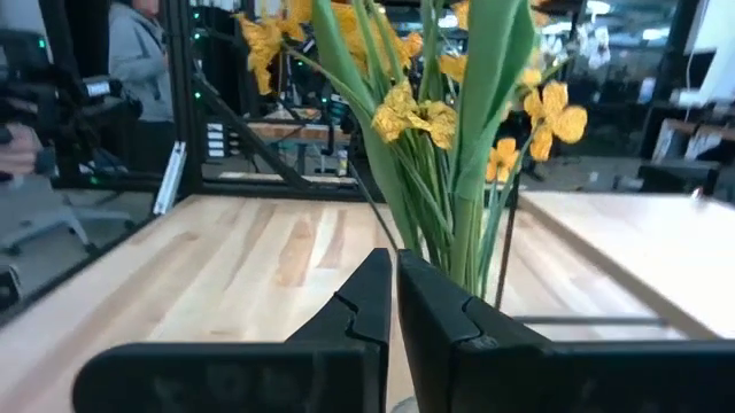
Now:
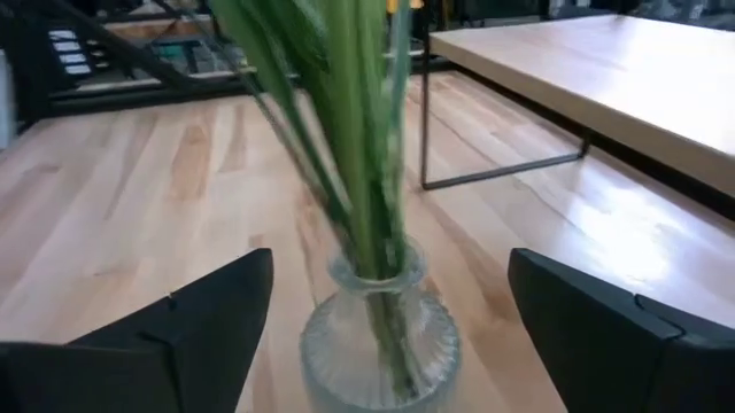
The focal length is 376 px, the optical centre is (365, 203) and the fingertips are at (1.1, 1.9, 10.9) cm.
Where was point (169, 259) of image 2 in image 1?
[268, 332]
